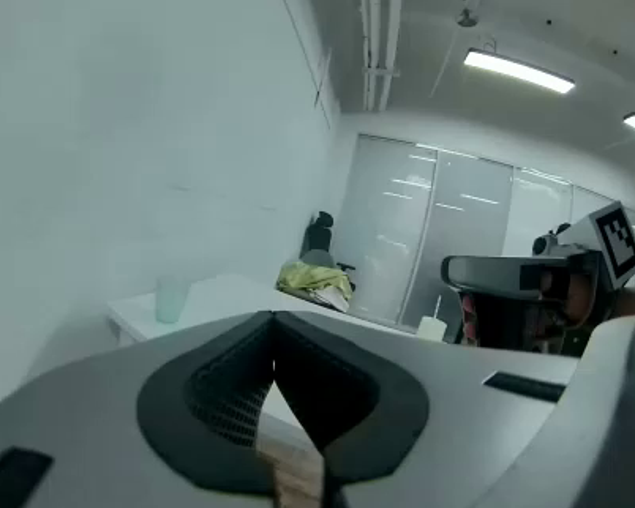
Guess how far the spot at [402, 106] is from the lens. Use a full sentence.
The depth of the spot at [402, 106] is 289.3 cm.

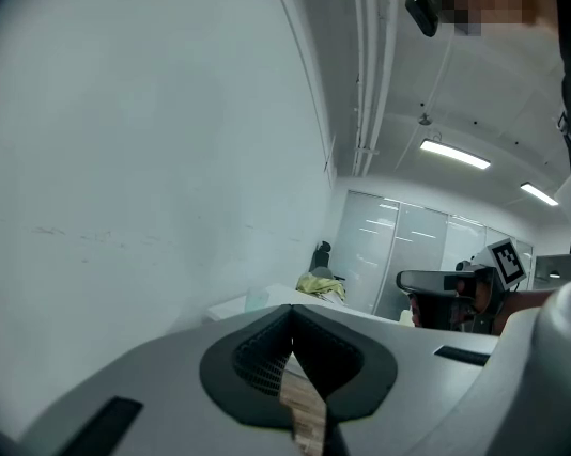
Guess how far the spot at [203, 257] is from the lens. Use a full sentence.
The depth of the spot at [203, 257] is 53.1 cm.

